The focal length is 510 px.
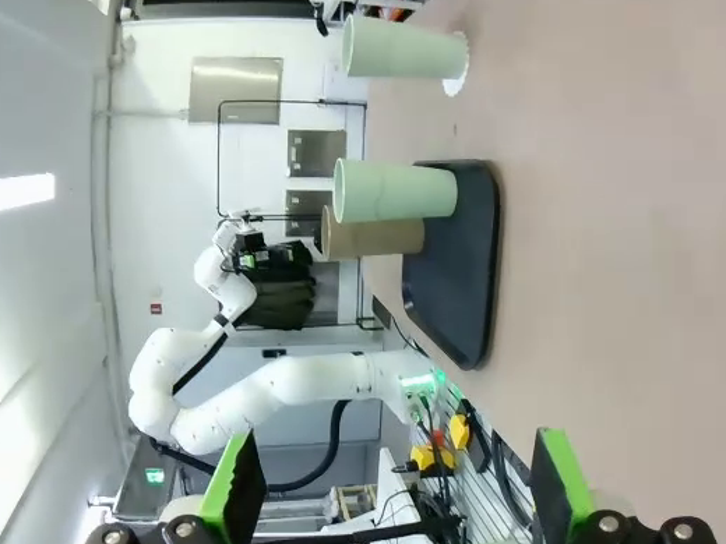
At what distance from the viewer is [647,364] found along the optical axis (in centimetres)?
32.2

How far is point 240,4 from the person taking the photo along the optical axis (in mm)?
4045

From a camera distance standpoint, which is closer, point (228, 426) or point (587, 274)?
point (587, 274)

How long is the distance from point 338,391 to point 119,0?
14.046 ft

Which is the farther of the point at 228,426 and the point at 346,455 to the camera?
the point at 346,455

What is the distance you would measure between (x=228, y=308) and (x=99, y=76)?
11.376ft

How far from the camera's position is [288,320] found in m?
4.370

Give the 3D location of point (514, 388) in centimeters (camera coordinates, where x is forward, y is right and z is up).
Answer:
(52.1, 16.4, -12.5)

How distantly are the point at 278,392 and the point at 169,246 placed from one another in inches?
141.38

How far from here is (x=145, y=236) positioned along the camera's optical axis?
420.0cm

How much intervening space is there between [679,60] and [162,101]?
14.589 feet

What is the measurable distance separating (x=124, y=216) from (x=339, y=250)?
3964 mm

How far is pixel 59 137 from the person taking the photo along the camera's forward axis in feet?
9.736

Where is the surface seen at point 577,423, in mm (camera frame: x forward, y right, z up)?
(404, 189, -132)

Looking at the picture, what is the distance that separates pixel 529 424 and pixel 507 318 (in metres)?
0.120

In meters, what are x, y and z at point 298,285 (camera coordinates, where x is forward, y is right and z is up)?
(4.297, -0.556, -0.110)

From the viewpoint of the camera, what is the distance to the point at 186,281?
4348 mm

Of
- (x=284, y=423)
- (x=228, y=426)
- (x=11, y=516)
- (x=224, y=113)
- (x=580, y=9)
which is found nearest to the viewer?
(x=580, y=9)

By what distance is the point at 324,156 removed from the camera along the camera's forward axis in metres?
4.424

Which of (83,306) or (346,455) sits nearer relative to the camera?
(83,306)

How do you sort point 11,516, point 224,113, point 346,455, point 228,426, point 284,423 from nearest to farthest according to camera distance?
point 228,426
point 11,516
point 224,113
point 284,423
point 346,455

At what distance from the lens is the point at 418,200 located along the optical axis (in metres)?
0.662

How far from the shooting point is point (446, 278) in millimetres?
722
